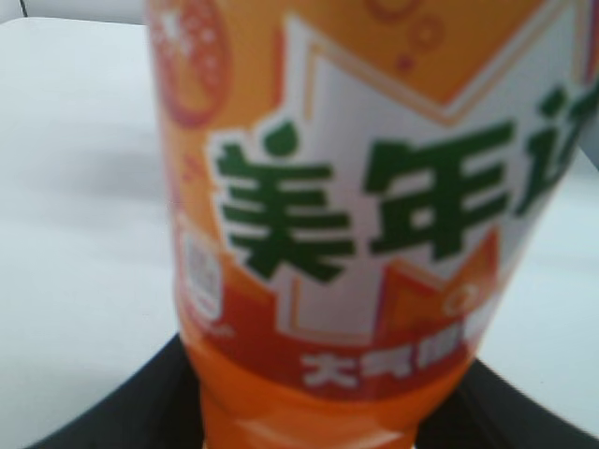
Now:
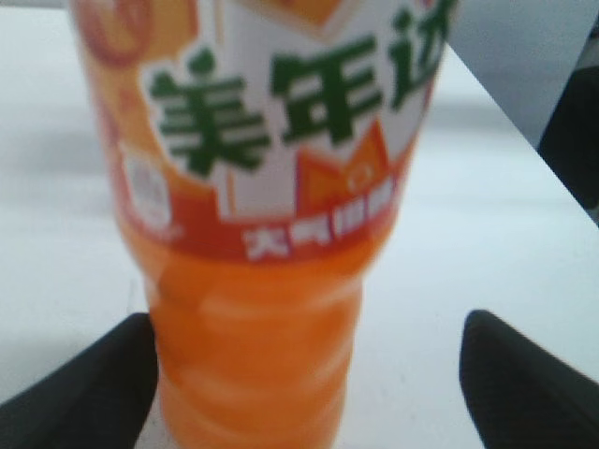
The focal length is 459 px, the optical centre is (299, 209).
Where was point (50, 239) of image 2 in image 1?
[93, 255]
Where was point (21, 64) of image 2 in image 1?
[78, 72]
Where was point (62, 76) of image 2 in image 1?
[116, 85]
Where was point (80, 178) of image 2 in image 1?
[127, 191]
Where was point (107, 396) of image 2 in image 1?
on the gripper
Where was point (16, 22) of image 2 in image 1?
[76, 30]
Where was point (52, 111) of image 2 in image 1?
[105, 121]
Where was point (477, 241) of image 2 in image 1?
[540, 284]
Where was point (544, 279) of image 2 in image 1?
out of view
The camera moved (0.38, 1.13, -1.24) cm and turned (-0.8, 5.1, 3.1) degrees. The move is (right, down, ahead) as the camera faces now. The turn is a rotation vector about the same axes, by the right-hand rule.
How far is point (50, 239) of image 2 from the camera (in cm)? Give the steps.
In image 1: (93, 255)
Lens distortion: small
Corrected for the turn = (93, 255) rotated by (0.8, -5.1, -3.1) degrees = (45, 263)
Shift in y = 263 - 239 = 24 px
Pixels from centre = 263 - 209 = 54 px
Depth = (focal length × move down - pixels from centre × move ahead) / shift = (459 × 1.13 - 54 × (-1.24)) / 24 = (518.67 - (-66.96)) / 24 = 585.63 / 24 = 24.4 cm
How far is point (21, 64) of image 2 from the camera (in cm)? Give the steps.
In image 1: (78, 72)
Lens distortion: small
Corrected for the turn = (78, 72) rotated by (0.8, -5.1, -3.1) degrees = (16, 72)
Shift in y = 72 - 64 = 8 px, too small to triangulate
Depth ≈ 43.3 cm
